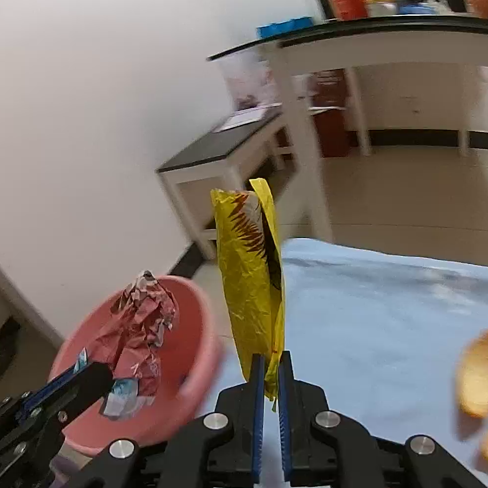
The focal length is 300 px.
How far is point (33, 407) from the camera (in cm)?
10.0
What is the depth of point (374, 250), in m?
1.049
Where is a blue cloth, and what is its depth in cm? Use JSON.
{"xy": [446, 307], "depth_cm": 23.8}
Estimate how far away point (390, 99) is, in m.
1.426
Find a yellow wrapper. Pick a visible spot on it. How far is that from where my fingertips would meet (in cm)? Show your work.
Where the fingertips would meet: pixel (274, 369), depth: about 12.9 cm
Yellow wrapper: pixel (252, 277), depth: about 11.1 cm
Ahead = object depth - fingertip depth = 11.1 - 12.9 = -1.8 cm
Right of the fingertips: about -0.8 cm
Down from the fingertips: about -3.9 cm
Distance = sqrt(ahead^2 + right^2 + down^2) = sqrt((-1.8)^2 + (-0.8)^2 + (-3.9)^2) = 4.4 cm
